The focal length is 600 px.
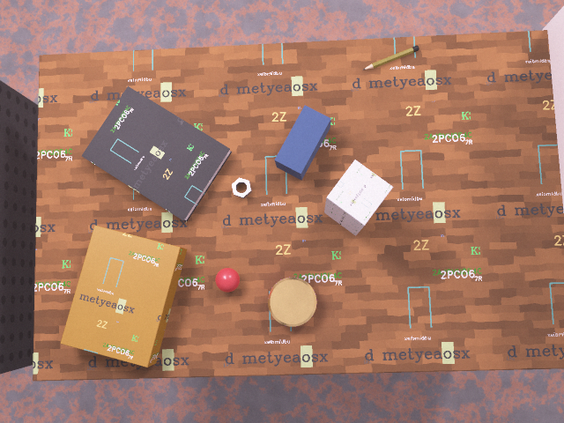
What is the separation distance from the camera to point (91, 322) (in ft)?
3.399

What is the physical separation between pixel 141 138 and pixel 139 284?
26.6 centimetres

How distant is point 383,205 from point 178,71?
0.460 meters

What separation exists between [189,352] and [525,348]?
0.589m

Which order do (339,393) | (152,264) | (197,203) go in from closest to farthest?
(152,264) < (197,203) < (339,393)

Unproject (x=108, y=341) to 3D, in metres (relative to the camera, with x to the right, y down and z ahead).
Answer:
(-0.295, 0.222, 1.031)

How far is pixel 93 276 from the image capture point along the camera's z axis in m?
1.046

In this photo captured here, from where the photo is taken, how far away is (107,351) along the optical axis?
1.029 meters

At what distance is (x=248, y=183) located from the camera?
3.589 feet

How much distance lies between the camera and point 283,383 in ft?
6.289

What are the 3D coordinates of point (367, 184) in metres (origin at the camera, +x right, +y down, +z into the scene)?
(0.129, -0.040, 0.908)

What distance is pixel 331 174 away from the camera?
110.5 centimetres

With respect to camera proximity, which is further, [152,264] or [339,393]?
[339,393]

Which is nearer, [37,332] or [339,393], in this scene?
[37,332]

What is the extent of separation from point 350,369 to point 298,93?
50.9 centimetres

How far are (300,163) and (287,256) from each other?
171 mm

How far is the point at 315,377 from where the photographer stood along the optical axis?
1.914 meters

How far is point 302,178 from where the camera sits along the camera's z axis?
1.106 metres

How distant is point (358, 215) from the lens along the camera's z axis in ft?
2.964

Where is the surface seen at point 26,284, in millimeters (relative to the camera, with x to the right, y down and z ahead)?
(-596, 170, 1412)

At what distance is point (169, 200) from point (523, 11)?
1526 mm

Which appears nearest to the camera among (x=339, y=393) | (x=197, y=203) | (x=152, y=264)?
(x=152, y=264)

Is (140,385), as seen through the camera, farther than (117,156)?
Yes
